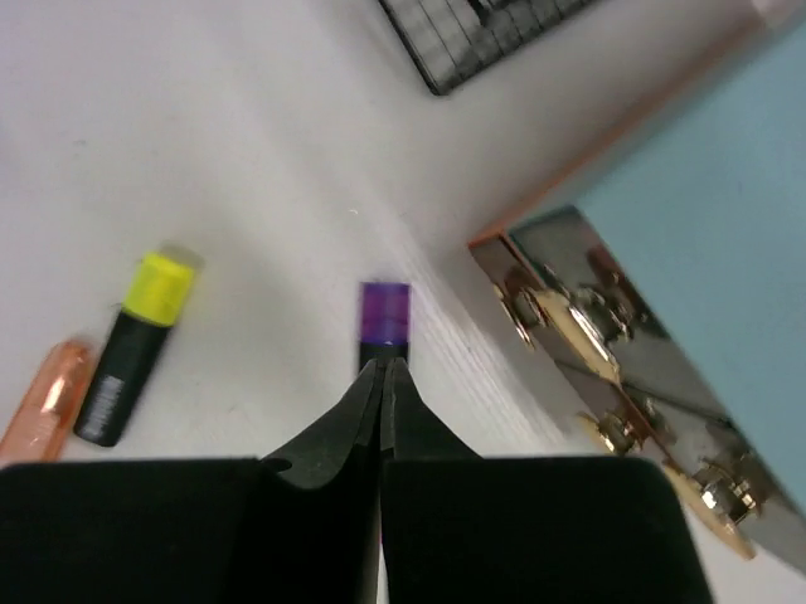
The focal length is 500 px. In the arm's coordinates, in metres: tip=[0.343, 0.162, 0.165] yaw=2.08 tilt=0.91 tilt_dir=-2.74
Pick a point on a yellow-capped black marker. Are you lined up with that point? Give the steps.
Yellow-capped black marker: at (164, 279)
Spot straight below the gripper: (369, 349)
Error right in the image: about -0.104 m
Error up in the image: about 0.037 m
Image right, in the arm's axes = (cos(yaw), sin(yaw)) = (cos(2.08), sin(2.08)) = (-0.487, 0.873)
Image up, in the arm's axes = (-sin(yaw), cos(yaw)) = (-0.873, -0.487)
Move = error right * image right + error up * image up = -0.104 * (-0.487, 0.873) + 0.037 * (-0.873, -0.487) = (0.018, -0.109) m
Target = tip + move = (0.343, 0.162) + (0.018, -0.109) = (0.361, 0.053) m
Length of the move = sqrt(0.018^2 + (-0.109)^2) = 0.110 m
Lined up (within 0.02 m)? 0.110 >= 0.02, so no
